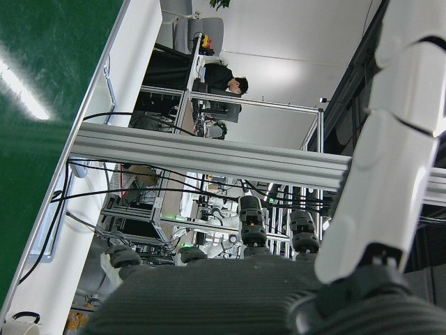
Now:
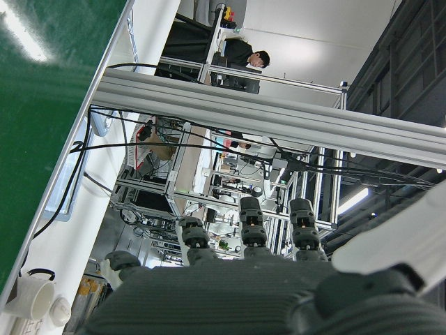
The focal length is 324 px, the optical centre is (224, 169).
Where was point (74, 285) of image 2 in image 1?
[61, 322]
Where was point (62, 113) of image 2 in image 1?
[37, 183]
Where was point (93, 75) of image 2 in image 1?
[66, 142]
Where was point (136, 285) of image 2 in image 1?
on the gripper
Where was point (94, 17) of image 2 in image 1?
[65, 94]
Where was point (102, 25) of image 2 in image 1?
[72, 98]
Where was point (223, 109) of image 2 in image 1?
[192, 156]
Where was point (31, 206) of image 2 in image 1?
[11, 271]
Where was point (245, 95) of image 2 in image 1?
[212, 142]
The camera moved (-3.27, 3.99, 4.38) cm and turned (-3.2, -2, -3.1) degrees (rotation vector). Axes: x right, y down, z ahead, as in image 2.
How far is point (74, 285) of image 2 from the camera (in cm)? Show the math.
Match in image 1: (61, 322)
Lens distortion: small
With the camera's turn undone = (61, 322) rotated by (3.2, 2, 3.1) degrees = (71, 290)
Disparity in y = 290 - 285 = 5 px, too small to triangulate
Estimated depth ≈ 105.2 cm
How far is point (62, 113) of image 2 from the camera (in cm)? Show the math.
Match in image 1: (37, 183)
Lens distortion: small
With the camera's turn undone = (37, 183) rotated by (3.2, 2, 3.1) degrees = (52, 155)
Disparity in y = 155 - 113 = 42 px
Pixels from centre = 155 - 169 = -14 px
Depth = (focal length × move down - pixels from centre × move ahead) / disparity = (324 × 3.99 - (-14) × 4.38) / 42 = (1292.76 - (-61.32)) / 42 = 1354.08 / 42 = 32.2 cm
